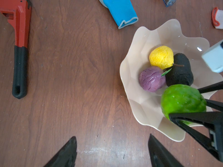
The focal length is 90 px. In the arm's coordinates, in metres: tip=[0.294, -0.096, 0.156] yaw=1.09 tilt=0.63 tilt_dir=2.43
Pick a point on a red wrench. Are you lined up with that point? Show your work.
Red wrench: pixel (20, 47)
Where the gripper would land if lowered vertically: (102, 116)
Error right in the picture ≈ -0.188 m
Error up in the picture ≈ 0.149 m
Picture right, in the arm's axes = (cos(yaw), sin(yaw)) = (cos(1.09), sin(1.09)) = (0.462, 0.887)
Picture up, in the arm's axes = (-sin(yaw), cos(yaw)) = (-0.887, 0.462)
Move = error right × picture right + error up × picture up = -0.188 × (0.462, 0.887) + 0.149 × (-0.887, 0.462) = (-0.219, -0.098) m
New position = tip + move = (0.294, -0.096) + (-0.219, -0.098) = (0.075, -0.194) m
Distance to move = √((-0.219)² + (-0.098)²) = 0.240 m
Lined up (within 0.02 m)? 0.240 ≥ 0.02, so no
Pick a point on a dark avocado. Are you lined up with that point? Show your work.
Dark avocado: pixel (180, 72)
Where the gripper would land if lowered vertically: (102, 116)
Error right in the picture ≈ 0.179 m
Error up in the picture ≈ 0.098 m
Picture right, in the arm's axes = (cos(yaw), sin(yaw)) = (cos(1.09), sin(1.09)) = (0.462, 0.887)
Picture up, in the arm's axes = (-sin(yaw), cos(yaw)) = (-0.887, 0.462)
Move = error right × picture right + error up × picture up = 0.179 × (0.462, 0.887) + 0.098 × (-0.887, 0.462) = (-0.004, 0.204) m
New position = tip + move = (0.294, -0.096) + (-0.004, 0.204) = (0.290, 0.108) m
Distance to move = √((-0.004)² + 0.204²) = 0.204 m
Lined up (within 0.02 m)? 0.204 ≥ 0.02, so no
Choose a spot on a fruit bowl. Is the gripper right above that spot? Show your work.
Fruit bowl: pixel (141, 101)
Where the gripper would land if lowered vertically: (102, 116)
Error right in the picture ≈ 0.090 m
Error up in the picture ≈ 0.035 m
Picture right, in the arm's axes = (cos(yaw), sin(yaw)) = (cos(1.09), sin(1.09)) = (0.462, 0.887)
Picture up, in the arm's axes = (-sin(yaw), cos(yaw)) = (-0.887, 0.462)
Move = error right × picture right + error up × picture up = 0.090 × (0.462, 0.887) + 0.035 × (-0.887, 0.462) = (0.011, 0.096) m
New position = tip + move = (0.294, -0.096) + (0.011, 0.096) = (0.305, 0.000) m
Distance to move = √(0.011² + 0.096²) = 0.097 m
Lined up (within 0.02 m)? 0.097 ≥ 0.02, so no
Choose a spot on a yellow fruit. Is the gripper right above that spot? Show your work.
Yellow fruit: pixel (161, 57)
Where the gripper would land if lowered vertically: (102, 116)
Error right in the picture ≈ 0.136 m
Error up in the picture ≈ 0.133 m
Picture right, in the arm's axes = (cos(yaw), sin(yaw)) = (cos(1.09), sin(1.09)) = (0.462, 0.887)
Picture up, in the arm's axes = (-sin(yaw), cos(yaw)) = (-0.887, 0.462)
Move = error right × picture right + error up × picture up = 0.136 × (0.462, 0.887) + 0.133 × (-0.887, 0.462) = (-0.055, 0.182) m
New position = tip + move = (0.294, -0.096) + (-0.055, 0.182) = (0.239, 0.086) m
Distance to move = √((-0.055)² + 0.182²) = 0.190 m
Lined up (within 0.02 m)? 0.190 ≥ 0.02, so no
